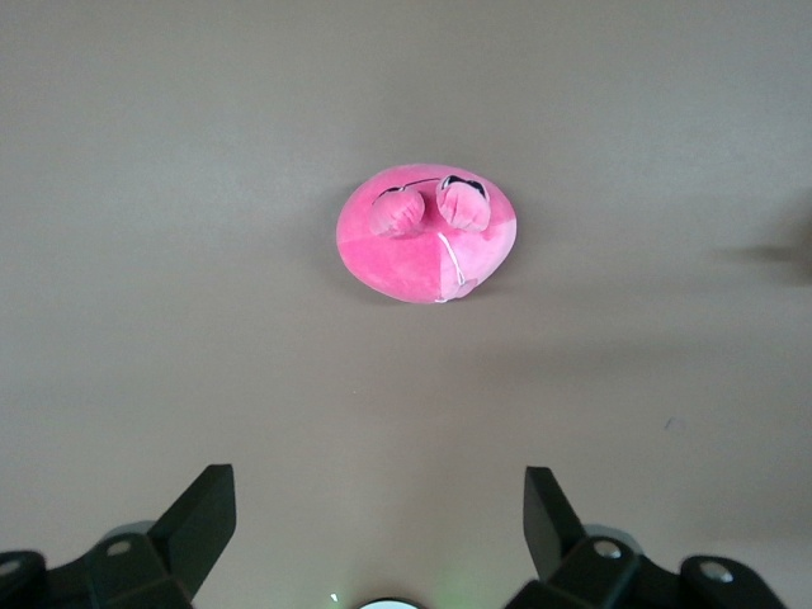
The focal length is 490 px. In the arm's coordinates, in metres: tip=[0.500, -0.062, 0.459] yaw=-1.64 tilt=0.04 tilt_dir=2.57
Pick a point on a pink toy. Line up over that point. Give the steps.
Pink toy: pixel (424, 231)
Going straight down, the gripper lands at: (410, 313)
Gap right in the picture ≈ 0.018 m
Gap up in the picture ≈ 0.097 m
Picture right, in the arm's axes = (cos(yaw), sin(yaw)) = (cos(-1.64), sin(-1.64)) = (-0.069, -0.998)
Picture up, in the arm's axes = (-sin(yaw), cos(yaw)) = (0.998, -0.069)
Move = gap right × picture right + gap up × picture up = 0.018 × (-0.069, -0.998) + 0.097 × (0.998, -0.069) = (0.096, -0.025) m
New position = tip + move = (0.500, -0.062) + (0.096, -0.025) = (0.596, -0.087) m
Length of the move = √(0.096² + (-0.025)²) = 0.099 m
Already lined up (within 0.02 m)? 0.099 ≥ 0.02, so no
